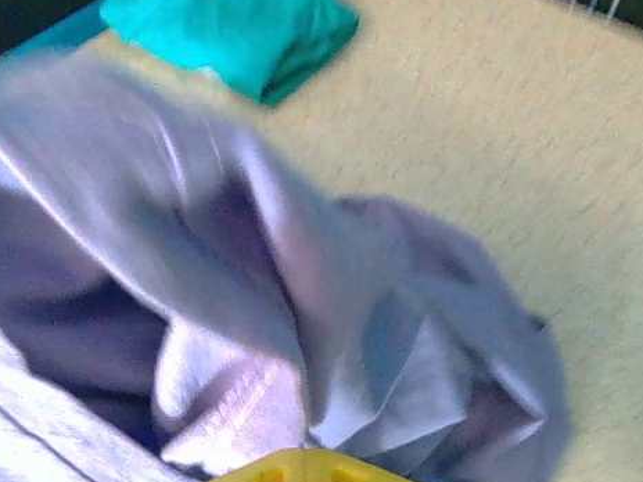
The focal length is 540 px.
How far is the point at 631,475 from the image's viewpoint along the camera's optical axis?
11.10 inches

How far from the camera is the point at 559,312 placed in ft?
1.113

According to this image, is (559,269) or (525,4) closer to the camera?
(559,269)

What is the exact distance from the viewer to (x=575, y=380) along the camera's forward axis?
0.314 metres

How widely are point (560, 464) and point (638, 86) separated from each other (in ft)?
1.014

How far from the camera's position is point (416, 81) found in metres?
0.474

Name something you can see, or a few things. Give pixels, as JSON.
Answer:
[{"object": "t-shirt", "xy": [270, 395]}]

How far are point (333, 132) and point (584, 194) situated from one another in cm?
19.4

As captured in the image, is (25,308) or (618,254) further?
(618,254)

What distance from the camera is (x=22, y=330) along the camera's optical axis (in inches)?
4.64

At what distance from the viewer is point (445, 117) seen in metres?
0.446

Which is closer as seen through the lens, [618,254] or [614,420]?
[614,420]

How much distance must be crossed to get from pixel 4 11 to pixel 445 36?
0.458 metres

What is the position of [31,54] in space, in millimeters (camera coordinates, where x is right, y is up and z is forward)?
(-315, 202, 586)

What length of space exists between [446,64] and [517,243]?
19.1 cm

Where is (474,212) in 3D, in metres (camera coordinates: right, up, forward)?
(0.108, 0.020, 0.389)

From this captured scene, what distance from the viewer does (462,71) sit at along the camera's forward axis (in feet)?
1.553

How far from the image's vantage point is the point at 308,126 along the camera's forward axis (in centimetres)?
45.8
